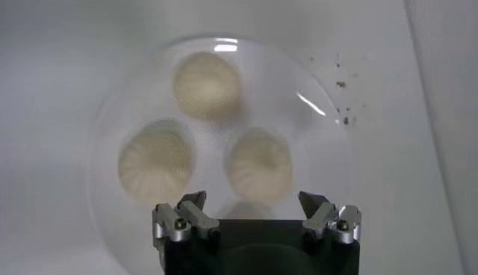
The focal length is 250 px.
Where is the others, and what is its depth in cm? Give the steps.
Location: (154, 161)
Opposite edges: (118, 162), (193, 162)
Size in the image = 193 - 118 = 75 px
True size: about 8.5 cm
Distance from the camera = focal length * true size / size in the image = 250 * 8.5 / 75 = 28.3 cm
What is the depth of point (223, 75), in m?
0.312
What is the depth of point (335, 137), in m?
0.332
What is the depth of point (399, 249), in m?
0.333
